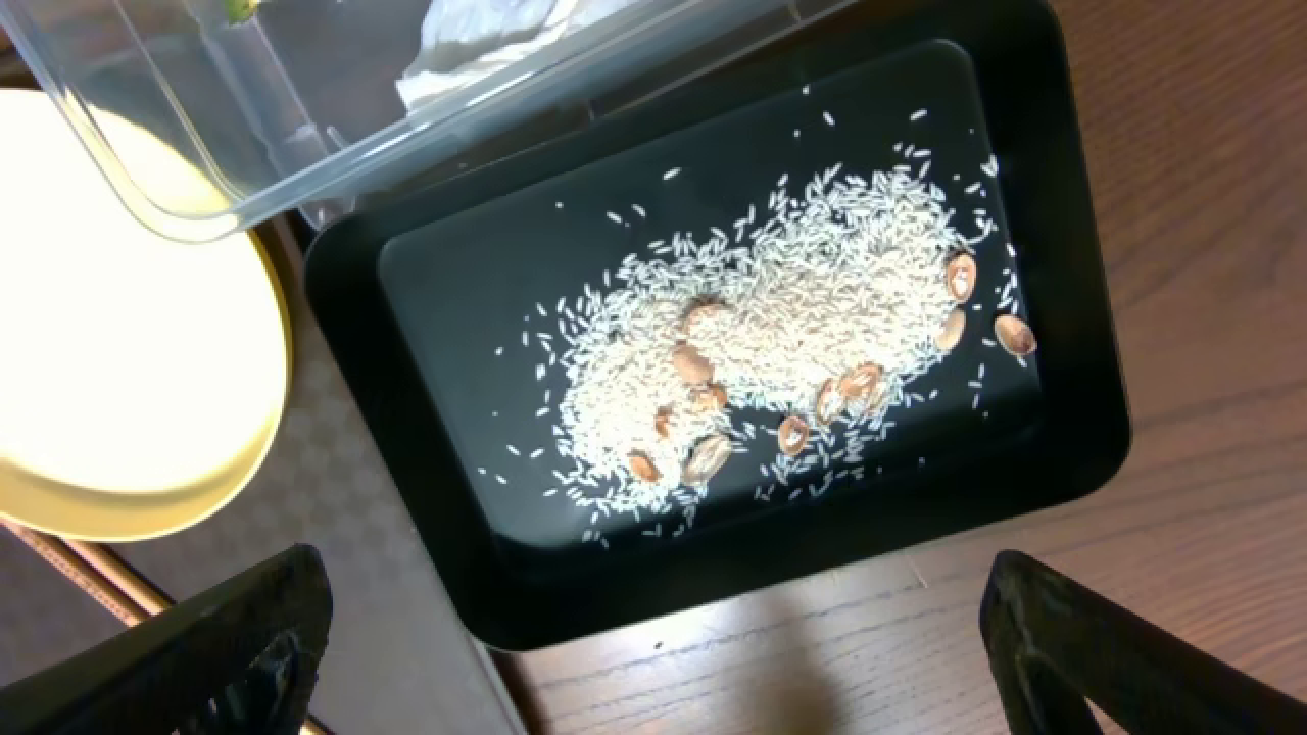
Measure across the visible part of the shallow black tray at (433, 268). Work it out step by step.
Physical span ~ 27.7 cm
Opposite edges: (369, 426), (1090, 221)
Span in the image = sqrt((1090 - 369)**2 + (426 - 221)**2) = 750 px
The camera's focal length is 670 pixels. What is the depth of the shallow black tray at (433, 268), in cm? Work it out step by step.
Distance = focal length * physical span / span in the image = 670 * 27.7 / 750 = 24.7 cm
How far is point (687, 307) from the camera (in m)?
0.274
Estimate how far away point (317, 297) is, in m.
0.245
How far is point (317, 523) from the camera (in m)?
0.307
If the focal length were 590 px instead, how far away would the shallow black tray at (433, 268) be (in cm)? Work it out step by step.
Distance = focal length * physical span / span in the image = 590 * 27.7 / 750 = 21.8 cm
